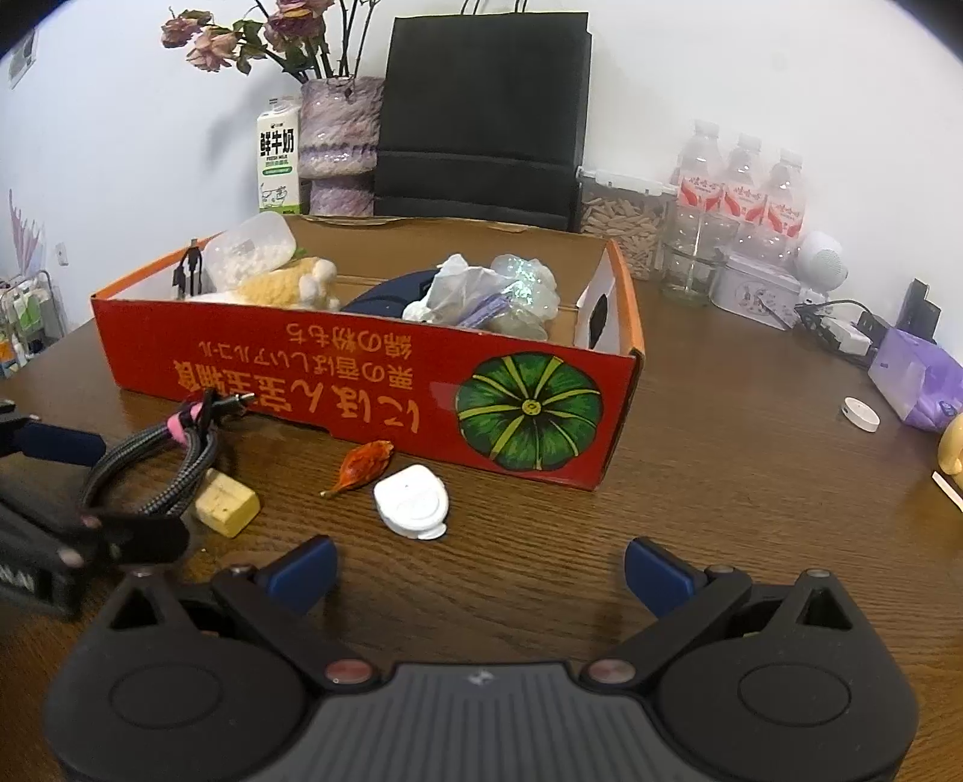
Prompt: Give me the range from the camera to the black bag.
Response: 17.1 inches

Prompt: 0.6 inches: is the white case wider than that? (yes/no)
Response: Yes

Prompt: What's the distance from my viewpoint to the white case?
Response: 6.9 inches

